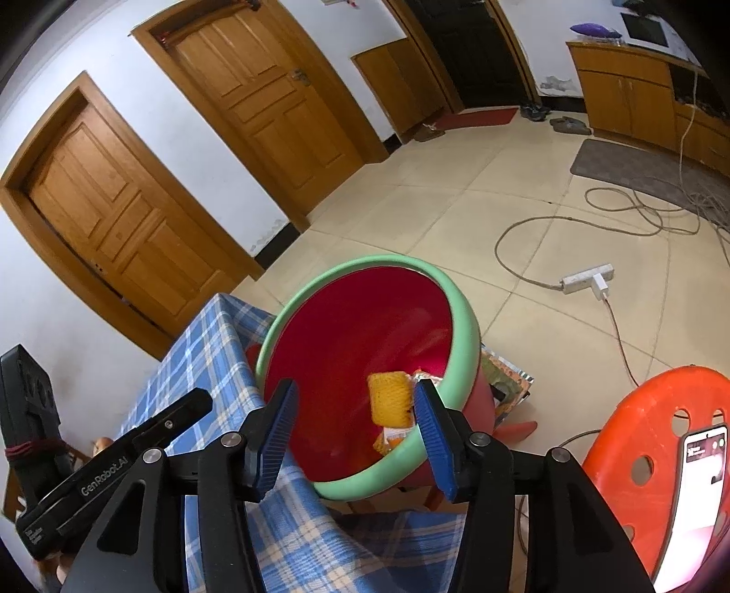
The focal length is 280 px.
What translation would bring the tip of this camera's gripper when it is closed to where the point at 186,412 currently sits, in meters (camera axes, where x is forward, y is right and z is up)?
(0.014, -0.107, -0.025)

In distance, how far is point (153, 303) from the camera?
166.9 cm

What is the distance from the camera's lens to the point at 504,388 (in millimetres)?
378

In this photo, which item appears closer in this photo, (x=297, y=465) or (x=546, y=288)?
(x=297, y=465)

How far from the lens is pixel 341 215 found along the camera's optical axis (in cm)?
173.2

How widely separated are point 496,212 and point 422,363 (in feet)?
2.957

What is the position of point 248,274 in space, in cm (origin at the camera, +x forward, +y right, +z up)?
(196.3, -81.4, 28.0)

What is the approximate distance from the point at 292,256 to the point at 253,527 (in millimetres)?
1710

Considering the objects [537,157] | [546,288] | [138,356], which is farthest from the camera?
[138,356]

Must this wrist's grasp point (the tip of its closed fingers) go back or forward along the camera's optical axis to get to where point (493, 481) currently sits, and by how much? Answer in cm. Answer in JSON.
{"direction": "back", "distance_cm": 7.2}

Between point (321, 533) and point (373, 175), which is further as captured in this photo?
point (373, 175)

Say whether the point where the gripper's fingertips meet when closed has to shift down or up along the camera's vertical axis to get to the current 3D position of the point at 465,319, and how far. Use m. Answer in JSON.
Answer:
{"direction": "up", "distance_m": 0.032}

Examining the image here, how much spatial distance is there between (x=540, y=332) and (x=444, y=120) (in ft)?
7.451

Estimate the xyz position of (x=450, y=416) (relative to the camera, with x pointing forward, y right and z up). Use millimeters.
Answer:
(89, 32, -36)

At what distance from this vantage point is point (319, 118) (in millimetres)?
1797

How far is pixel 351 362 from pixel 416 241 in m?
0.900

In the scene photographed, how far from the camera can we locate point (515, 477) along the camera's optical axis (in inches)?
2.39

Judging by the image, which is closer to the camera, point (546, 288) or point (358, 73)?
point (546, 288)

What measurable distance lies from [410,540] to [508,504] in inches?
8.36

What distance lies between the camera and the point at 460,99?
2.008 metres

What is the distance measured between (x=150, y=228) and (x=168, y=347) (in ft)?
2.815

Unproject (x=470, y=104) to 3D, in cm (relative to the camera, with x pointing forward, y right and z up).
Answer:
(198.8, 105.9, 197.8)

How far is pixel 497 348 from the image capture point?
0.708 m

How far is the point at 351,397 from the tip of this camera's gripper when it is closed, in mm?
309

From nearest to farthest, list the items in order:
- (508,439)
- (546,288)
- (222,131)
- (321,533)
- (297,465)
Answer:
(321,533) < (297,465) < (508,439) < (546,288) < (222,131)

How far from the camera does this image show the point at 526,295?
0.747m

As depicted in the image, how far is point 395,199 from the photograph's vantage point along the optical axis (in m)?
1.518
